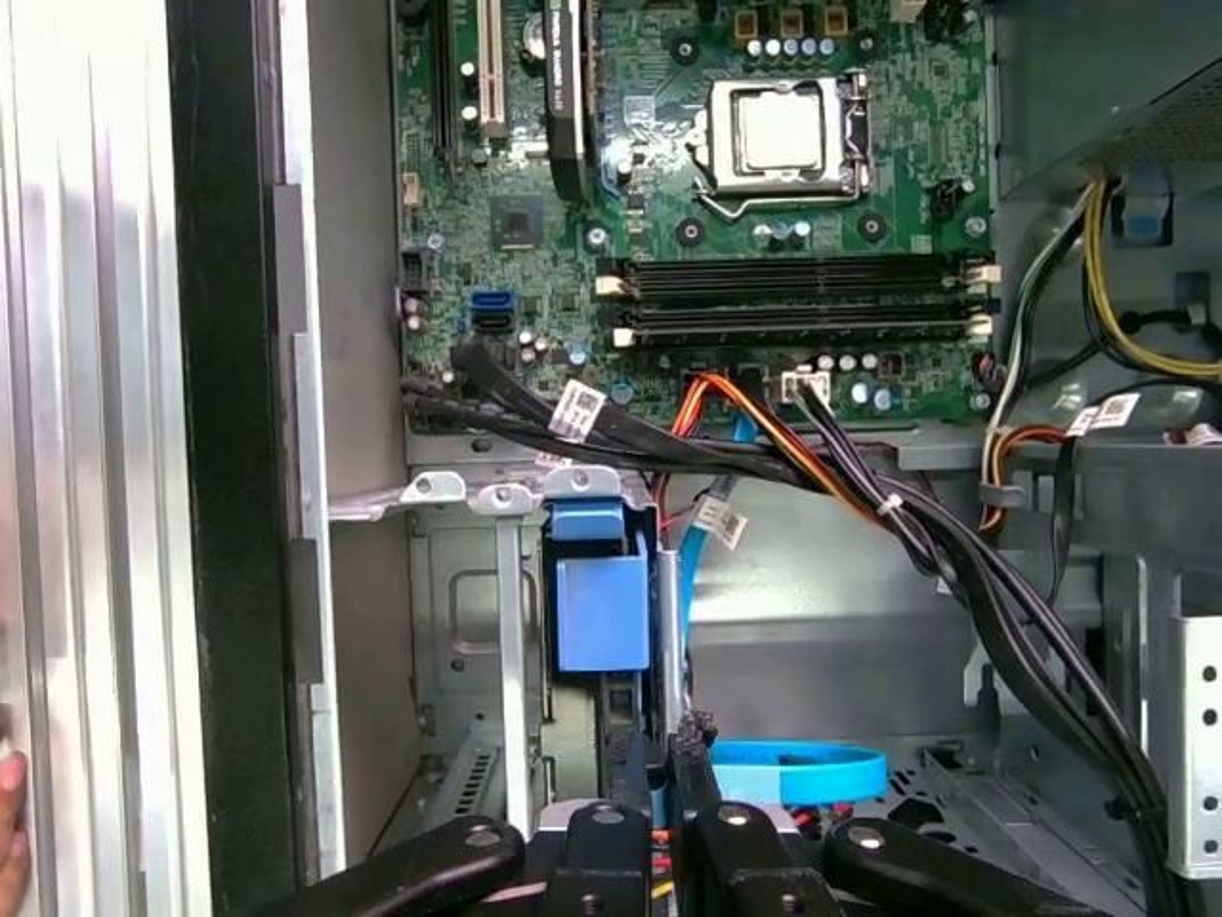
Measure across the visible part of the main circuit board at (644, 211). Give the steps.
Real size ≈ 24.4 cm
Opposite edges: (401, 211), (988, 211)
Size in the image = 988 - 401 = 587 px
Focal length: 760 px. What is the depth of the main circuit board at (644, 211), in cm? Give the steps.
Depth = focal length * real size / size in the image = 760 * 24.4 / 587 = 31.6 cm
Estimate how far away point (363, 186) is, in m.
0.269
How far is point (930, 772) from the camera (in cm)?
31.8
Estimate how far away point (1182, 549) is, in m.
0.214
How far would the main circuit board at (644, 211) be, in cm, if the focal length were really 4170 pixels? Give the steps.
Depth = focal length * real size / size in the image = 4170 * 24.4 / 587 = 173.3 cm
